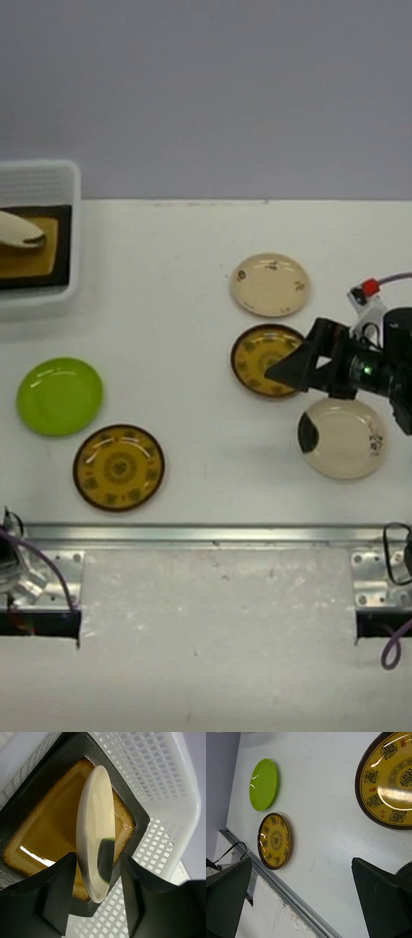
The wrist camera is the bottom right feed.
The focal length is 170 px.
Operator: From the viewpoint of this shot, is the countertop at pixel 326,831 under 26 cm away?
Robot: No.
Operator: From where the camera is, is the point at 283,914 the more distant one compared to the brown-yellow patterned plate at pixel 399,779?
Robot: Yes.
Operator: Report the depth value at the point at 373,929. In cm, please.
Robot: The depth is 10.6 cm.
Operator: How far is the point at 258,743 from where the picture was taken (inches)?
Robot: 21.1 in.
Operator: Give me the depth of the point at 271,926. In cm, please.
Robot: The depth is 45.4 cm.
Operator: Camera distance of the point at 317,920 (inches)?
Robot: Looks like 13.7 in.
